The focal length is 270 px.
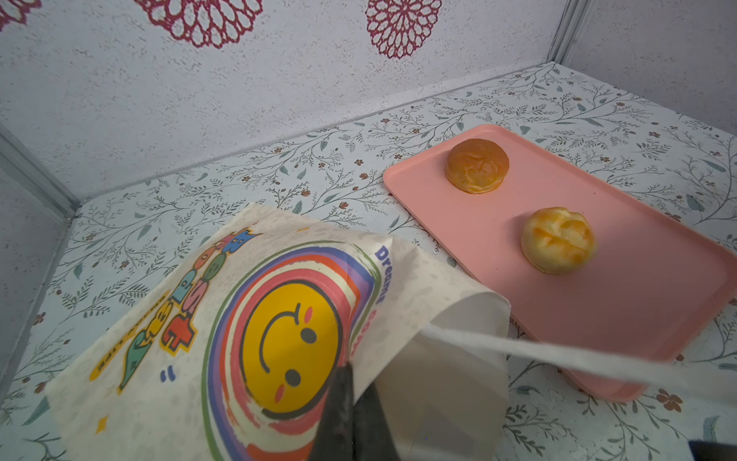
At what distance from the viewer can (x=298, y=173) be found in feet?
1.63

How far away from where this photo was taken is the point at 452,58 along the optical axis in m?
0.66

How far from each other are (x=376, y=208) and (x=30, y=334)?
1.594ft

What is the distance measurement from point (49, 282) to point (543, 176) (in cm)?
76.6

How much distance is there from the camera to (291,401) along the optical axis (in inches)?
4.10

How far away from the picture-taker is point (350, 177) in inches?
19.07

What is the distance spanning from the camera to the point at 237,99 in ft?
1.70

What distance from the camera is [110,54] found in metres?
0.40

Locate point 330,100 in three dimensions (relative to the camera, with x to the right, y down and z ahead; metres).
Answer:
(-0.087, -0.271, 0.598)

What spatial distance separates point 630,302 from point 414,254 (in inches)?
13.36

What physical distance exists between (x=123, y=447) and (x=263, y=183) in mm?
404

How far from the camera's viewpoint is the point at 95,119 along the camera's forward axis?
44.1 centimetres

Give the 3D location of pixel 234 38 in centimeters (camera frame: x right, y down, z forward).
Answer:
(-23.3, -31.4, 45.7)

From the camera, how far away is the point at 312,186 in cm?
47.3

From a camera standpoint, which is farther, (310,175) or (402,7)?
(402,7)

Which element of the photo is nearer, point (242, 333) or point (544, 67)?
point (242, 333)

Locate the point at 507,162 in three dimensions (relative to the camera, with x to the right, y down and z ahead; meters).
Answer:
(0.214, -0.100, 0.436)

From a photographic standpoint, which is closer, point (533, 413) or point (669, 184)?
point (533, 413)

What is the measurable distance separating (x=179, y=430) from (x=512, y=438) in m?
0.27

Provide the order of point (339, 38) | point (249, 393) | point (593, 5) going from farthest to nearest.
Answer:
point (593, 5)
point (339, 38)
point (249, 393)

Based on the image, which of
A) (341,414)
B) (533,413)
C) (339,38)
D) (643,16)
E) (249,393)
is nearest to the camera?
(341,414)

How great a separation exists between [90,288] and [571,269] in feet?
2.04

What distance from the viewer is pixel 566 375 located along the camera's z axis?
0.28 m
